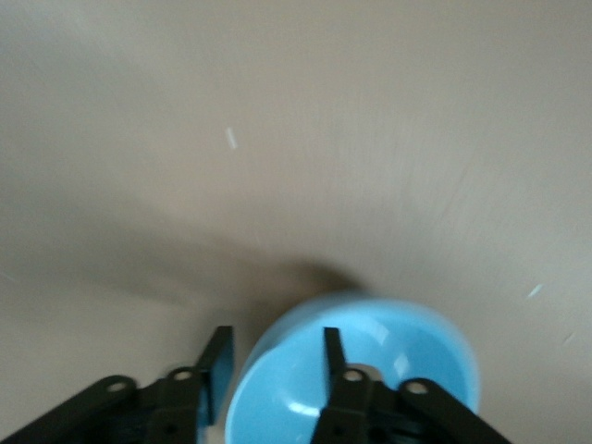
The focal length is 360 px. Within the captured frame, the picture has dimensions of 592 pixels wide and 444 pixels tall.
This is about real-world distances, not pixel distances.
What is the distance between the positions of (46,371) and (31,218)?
87mm

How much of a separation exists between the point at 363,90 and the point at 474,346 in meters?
0.184

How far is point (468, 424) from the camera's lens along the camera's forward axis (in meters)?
0.093

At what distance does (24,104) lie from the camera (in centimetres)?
16.4

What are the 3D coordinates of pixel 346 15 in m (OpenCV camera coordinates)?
(0.024, -0.107, 0.180)

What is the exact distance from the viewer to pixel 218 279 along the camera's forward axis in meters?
0.202

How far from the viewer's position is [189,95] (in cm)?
17.6

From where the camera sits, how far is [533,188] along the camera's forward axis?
221 mm

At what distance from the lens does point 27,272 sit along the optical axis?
182 millimetres

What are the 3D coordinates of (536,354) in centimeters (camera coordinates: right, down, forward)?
(17.0, 9.2, 25.4)

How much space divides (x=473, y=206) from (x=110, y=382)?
0.671ft

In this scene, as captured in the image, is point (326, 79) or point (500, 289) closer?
point (326, 79)

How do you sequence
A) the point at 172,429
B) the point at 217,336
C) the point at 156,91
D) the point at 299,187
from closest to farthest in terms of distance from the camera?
the point at 172,429, the point at 217,336, the point at 156,91, the point at 299,187

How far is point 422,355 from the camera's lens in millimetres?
184

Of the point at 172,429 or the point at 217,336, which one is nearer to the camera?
the point at 172,429

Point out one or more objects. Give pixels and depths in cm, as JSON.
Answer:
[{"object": "blue bowl", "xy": [416, 342], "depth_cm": 18.5}]

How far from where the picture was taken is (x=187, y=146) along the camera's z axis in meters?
0.182

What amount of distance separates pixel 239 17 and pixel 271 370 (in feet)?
0.592
